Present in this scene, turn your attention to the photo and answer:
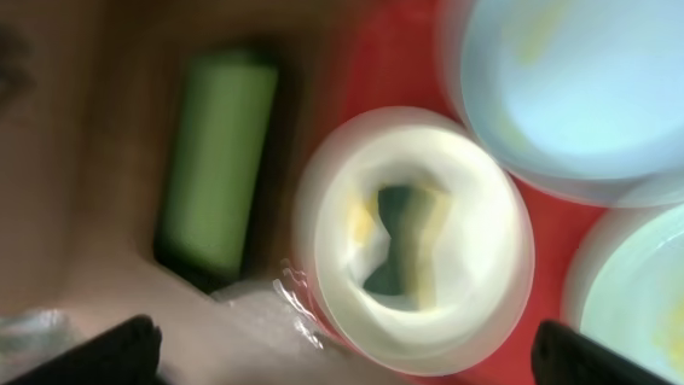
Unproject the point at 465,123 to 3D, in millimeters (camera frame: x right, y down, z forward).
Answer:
(91, -51, 288)

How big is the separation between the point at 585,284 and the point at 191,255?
0.426 metres

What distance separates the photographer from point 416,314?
30.5 cm

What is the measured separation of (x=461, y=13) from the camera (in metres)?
0.296

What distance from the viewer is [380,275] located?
32.7 cm

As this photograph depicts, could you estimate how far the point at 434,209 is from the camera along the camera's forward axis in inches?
11.88

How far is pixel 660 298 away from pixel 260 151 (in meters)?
0.353

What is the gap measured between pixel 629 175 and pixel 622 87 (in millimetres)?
53

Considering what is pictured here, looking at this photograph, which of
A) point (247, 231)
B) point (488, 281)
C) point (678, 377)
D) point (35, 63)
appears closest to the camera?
point (678, 377)

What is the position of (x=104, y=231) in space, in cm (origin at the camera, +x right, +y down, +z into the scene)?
(-39.7, 6.5, 65.3)

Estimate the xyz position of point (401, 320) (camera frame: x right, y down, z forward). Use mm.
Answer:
(48, 103, 313)

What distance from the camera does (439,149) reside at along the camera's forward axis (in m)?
0.299

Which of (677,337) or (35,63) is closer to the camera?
(677,337)

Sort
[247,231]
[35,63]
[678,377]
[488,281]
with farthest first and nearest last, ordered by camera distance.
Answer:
[35,63], [247,231], [488,281], [678,377]

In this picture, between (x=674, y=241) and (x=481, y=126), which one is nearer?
(x=674, y=241)

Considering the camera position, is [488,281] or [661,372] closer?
[661,372]

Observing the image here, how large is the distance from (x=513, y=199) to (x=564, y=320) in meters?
0.083

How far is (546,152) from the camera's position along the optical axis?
0.833 feet

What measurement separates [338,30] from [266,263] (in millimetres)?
245

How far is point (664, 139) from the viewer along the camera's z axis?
216mm

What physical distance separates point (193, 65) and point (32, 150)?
0.363 metres

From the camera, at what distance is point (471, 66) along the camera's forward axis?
0.917 feet

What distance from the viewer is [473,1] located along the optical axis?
0.943 feet
